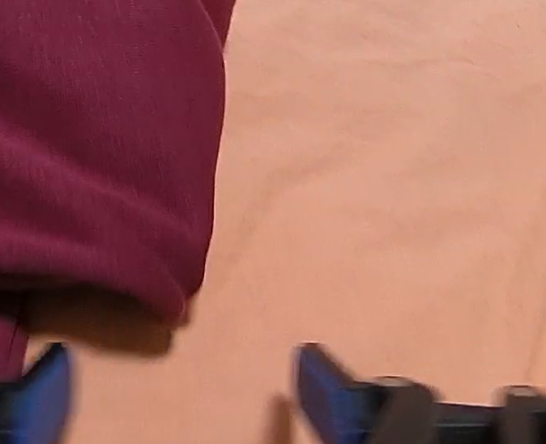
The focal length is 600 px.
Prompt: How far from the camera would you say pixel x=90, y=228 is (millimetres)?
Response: Approximately 140 mm

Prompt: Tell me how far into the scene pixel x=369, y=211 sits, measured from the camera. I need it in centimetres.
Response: Approximately 21 cm

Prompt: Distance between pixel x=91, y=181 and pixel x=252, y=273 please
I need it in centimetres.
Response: Approximately 6 cm

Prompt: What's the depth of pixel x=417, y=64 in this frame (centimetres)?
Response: Approximately 25 cm

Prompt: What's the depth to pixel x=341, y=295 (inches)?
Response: Approximately 7 in

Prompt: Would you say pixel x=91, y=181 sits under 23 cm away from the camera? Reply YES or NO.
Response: YES

